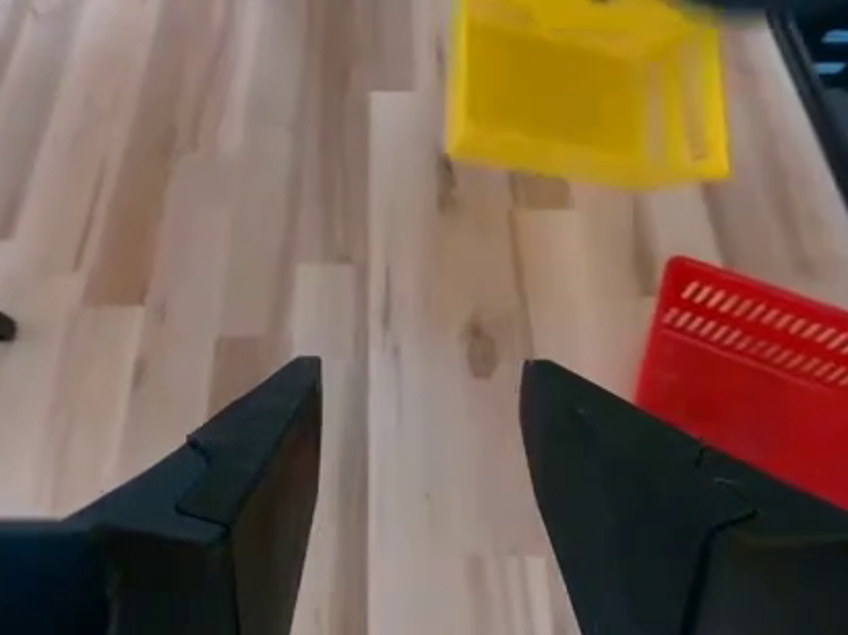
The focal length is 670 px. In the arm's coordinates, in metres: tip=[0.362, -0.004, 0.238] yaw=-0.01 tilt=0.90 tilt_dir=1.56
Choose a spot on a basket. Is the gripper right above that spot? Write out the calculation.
Basket: at (586, 73)
Spot straight below the gripper: (393, 587)
Offset right in the image ≈ 0.123 m
Offset up in the image ≈ 0.286 m
Image right, in the arm's axes = (cos(yaw), sin(yaw)) = (cos(-0.01), sin(-0.01)) = (1.000, -0.010)
Image up, in the arm's axes = (-sin(yaw), cos(yaw)) = (0.010, 1.000)
Move = offset right × image right + offset up × image up = 0.123 × (1.000, -0.010) + 0.286 × (0.010, 1.000) = (0.126, 0.285) m
Goal = tip + move = (0.362, -0.004) + (0.126, 0.285) = (0.488, 0.281) m
Distance to move = √(0.126² + 0.285²) = 0.312 m
Lined up (within 0.02 m)? 0.312 ≥ 0.02, so no
